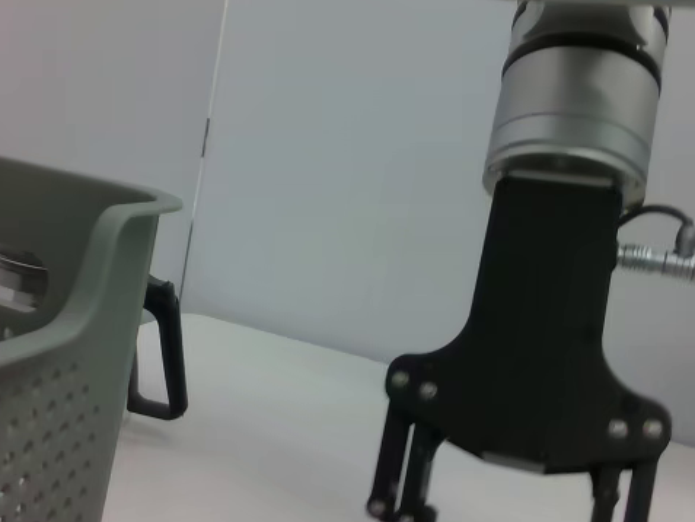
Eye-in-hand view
Q: which one closer to camera, pixel (611, 448) or pixel (19, 150)? Return JSON.
A: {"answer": "pixel (611, 448)"}
Q: How far does pixel (152, 490) lie from the point of view of this shot, in cm? Return JSON.
A: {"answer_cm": 51.7}
Q: Range to pixel (274, 372), in cm? Return JSON.
A: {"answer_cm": 78.8}
